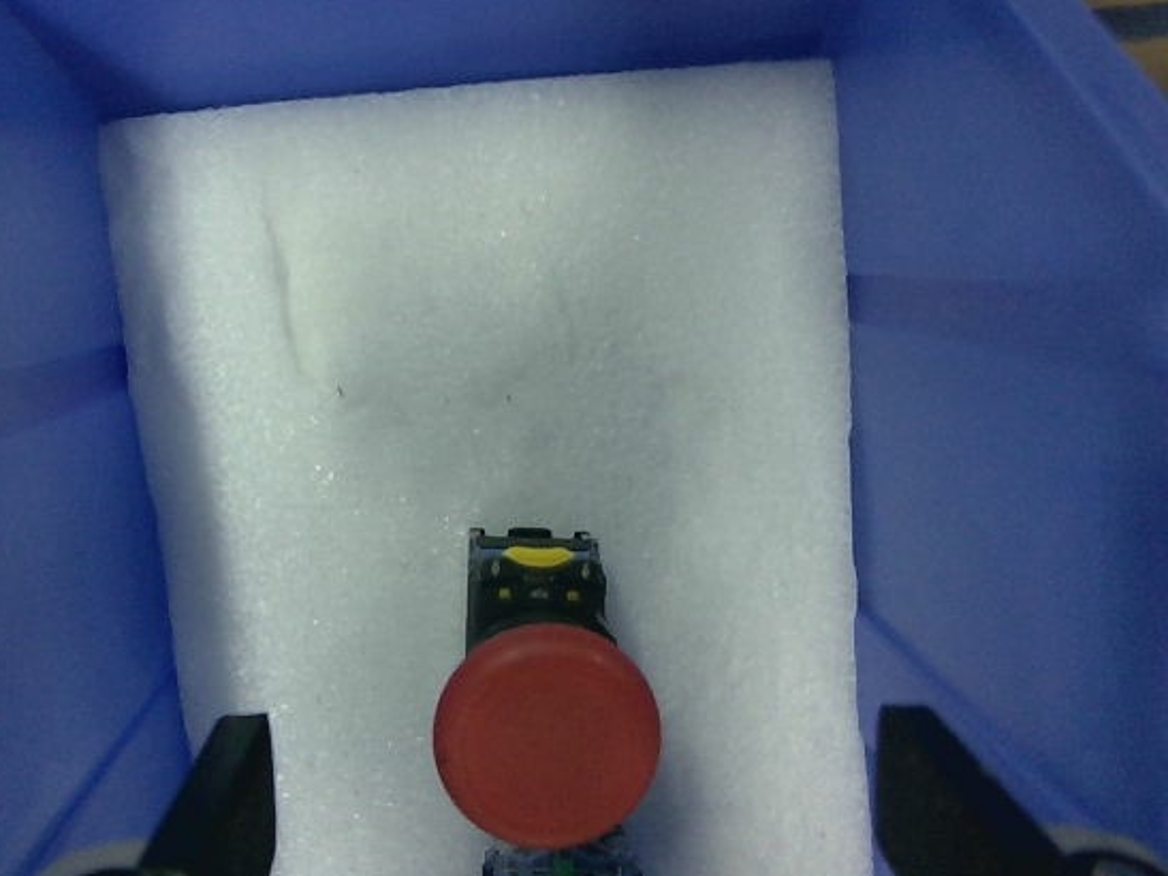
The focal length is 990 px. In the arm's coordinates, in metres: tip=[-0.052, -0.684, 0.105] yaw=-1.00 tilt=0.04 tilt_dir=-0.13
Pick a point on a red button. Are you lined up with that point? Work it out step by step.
Red button: pixel (547, 723)
Where the gripper would land: (564, 721)
Gap right in the picture ≈ -0.003 m
Gap up in the picture ≈ -0.001 m
Picture right, in the arm's axes = (cos(yaw), sin(yaw)) = (cos(-1.00), sin(-1.00)) = (0.540, -0.841)
Picture up, in the arm's axes = (-sin(yaw), cos(yaw)) = (0.841, 0.540)
Move = gap right * picture right + gap up * picture up = -0.003 * (0.540, -0.841) + (-0.001) * (0.841, 0.540) = (-0.002, 0.002) m
Target = tip + move = (-0.052, -0.684) + (-0.002, 0.002) = (-0.054, -0.682) m
Length of the move = sqrt((-0.002)^2 + 0.002^2) = 0.003 m
Lined up (within 0.02 m)? 0.003 < 0.02, so yes
